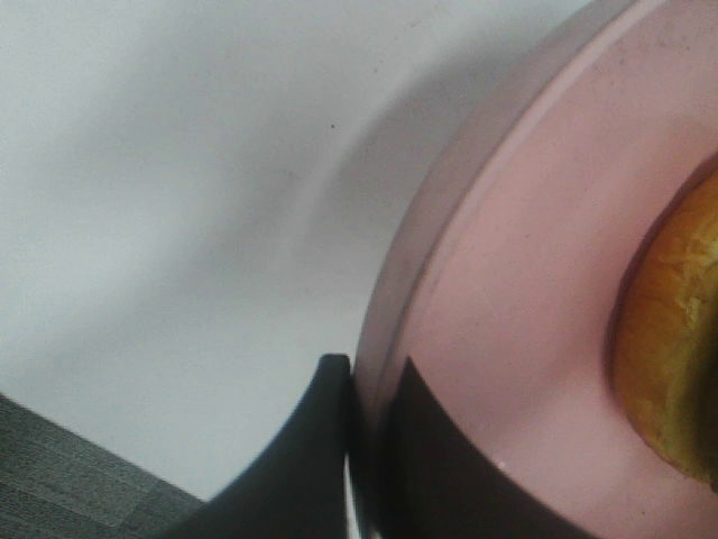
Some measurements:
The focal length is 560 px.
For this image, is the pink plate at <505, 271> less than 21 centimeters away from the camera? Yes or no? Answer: Yes
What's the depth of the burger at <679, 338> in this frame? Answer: ~13 centimeters
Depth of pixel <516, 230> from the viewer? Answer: ~12 centimeters
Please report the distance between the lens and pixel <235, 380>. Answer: ~21 centimeters
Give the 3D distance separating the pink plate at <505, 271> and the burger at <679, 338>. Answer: ~5 centimeters
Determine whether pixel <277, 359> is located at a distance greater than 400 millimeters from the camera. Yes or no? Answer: No
